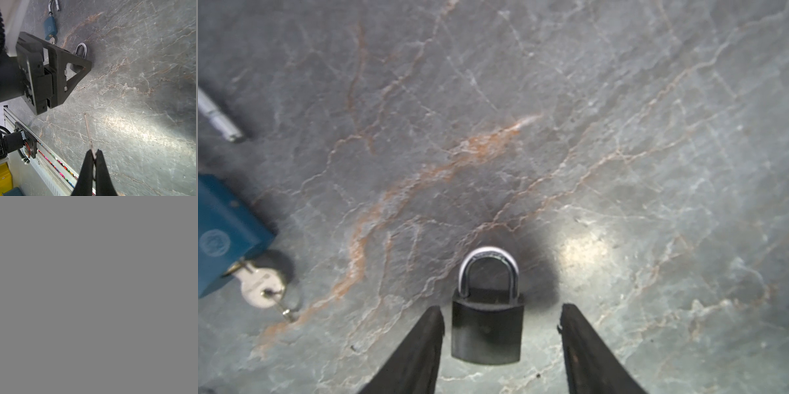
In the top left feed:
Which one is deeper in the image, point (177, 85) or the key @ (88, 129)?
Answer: the key @ (88, 129)
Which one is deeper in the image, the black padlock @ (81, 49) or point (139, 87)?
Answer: the black padlock @ (81, 49)
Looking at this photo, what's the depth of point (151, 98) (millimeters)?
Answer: roughly 142 mm
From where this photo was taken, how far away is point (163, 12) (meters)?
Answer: roughly 0.124 m
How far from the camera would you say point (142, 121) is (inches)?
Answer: roughly 6.0 in
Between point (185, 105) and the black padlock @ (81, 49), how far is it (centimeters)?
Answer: roughly 17.6 cm
